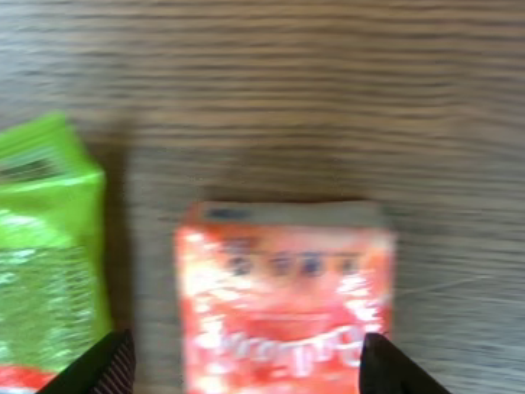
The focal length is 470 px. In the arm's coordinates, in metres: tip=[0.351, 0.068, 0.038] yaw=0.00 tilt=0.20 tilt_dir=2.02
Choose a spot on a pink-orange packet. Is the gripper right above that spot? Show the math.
Pink-orange packet: pixel (284, 264)
Going straight down, the gripper lands at: (252, 306)
Error right in the image: about 0.007 m
Error up in the image: about 0.011 m
Image right, in the arm's axes = (cos(yaw), sin(yaw)) = (cos(0.00), sin(0.00)) = (1.000, 0.000)
Image up, in the arm's axes = (-sin(yaw), cos(yaw)) = (0.000, 1.000)
Move = error right * image right + error up * image up = 0.007 * (1.000, 0.000) + 0.011 * (0.000, 1.000) = (0.007, 0.011) m
Target = tip + move = (0.351, 0.068) + (0.007, 0.011) = (0.358, 0.079) m
Distance to move = sqrt(0.007^2 + 0.011^2) = 0.013 m
Lined up (within 0.02 m)? 0.013 < 0.02, so yes
